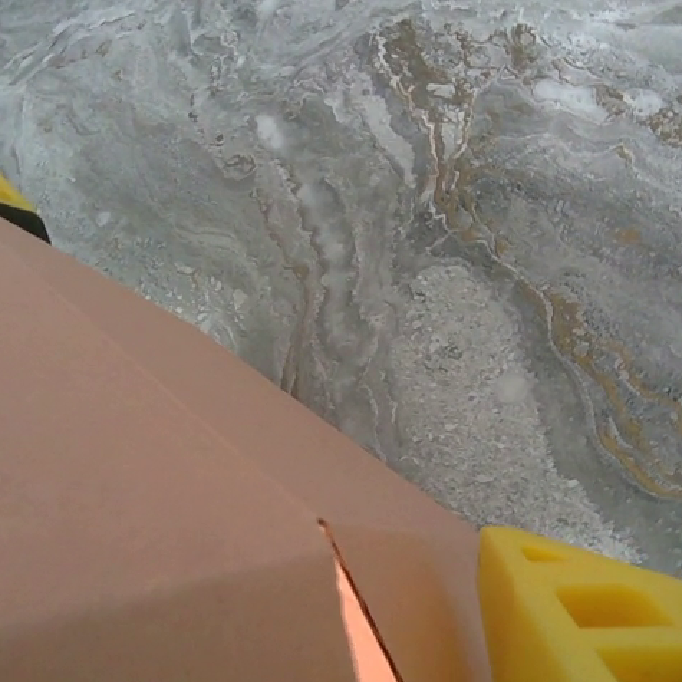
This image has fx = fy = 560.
Please report the left/right offset of the salmon-orange thin-cardboard paper box at (122, 575) from the gripper.
Left: 2.7 cm
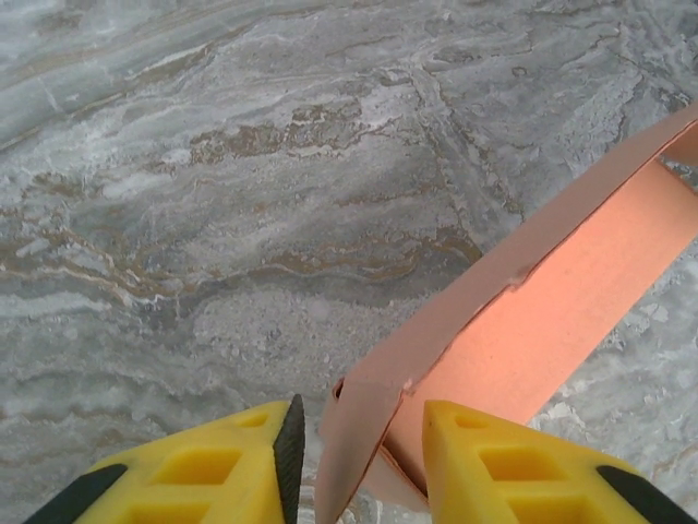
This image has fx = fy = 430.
Please report the left/right offset of the salmon-orange thin-cardboard paper box at (497, 341) from the gripper.
Right: 3.9 cm
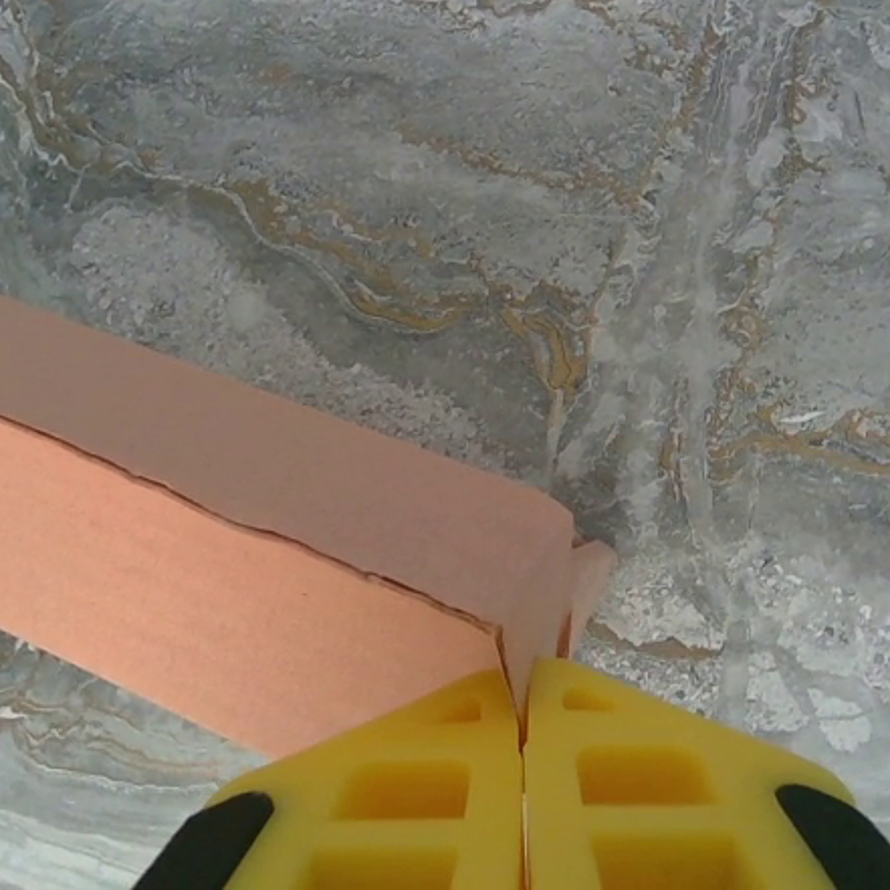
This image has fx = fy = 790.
Please report the left/right offset of the salmon-orange thin cardboard box at (265, 566) from the gripper.
Left: 3.5 cm
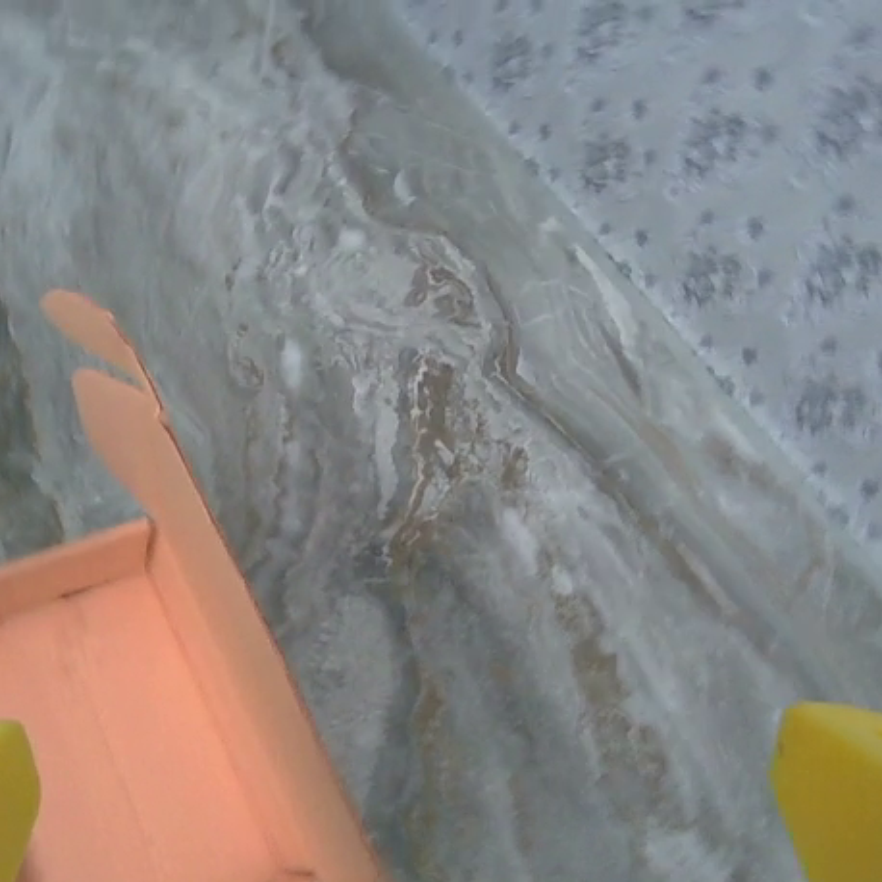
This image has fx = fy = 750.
Please report the left/right offset of the salmon-orange thin-cardboard paper box at (197, 807) from the gripper.
Left: 7.9 cm
